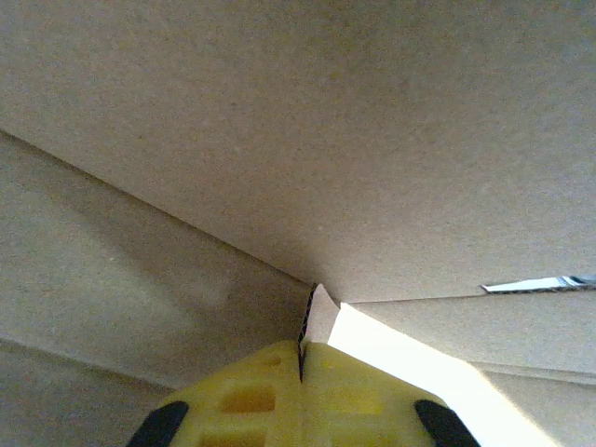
How far is the spot at pixel 141,305 from where the picture was taken? Roughly is fine. 0.09 m.
Would you say the spot at pixel 292,386 or the spot at pixel 115,309 is farther from the camera? The spot at pixel 115,309.
From the camera, how far is the spot at pixel 222,399? Roughly is fine. 0.07 m.
What's the depth to the spot at pixel 267,350? Roughly is fine. 0.08 m.
Tell me the distance between the camera and the spot at pixel 375,384. Roughly is fine. 0.07 m.
Quick one: depth of the spot at pixel 288,358? Roughly is fine. 0.08 m.
The spot at pixel 375,384 is how far from the spot at pixel 222,399? Roughly is fine. 0.03 m.
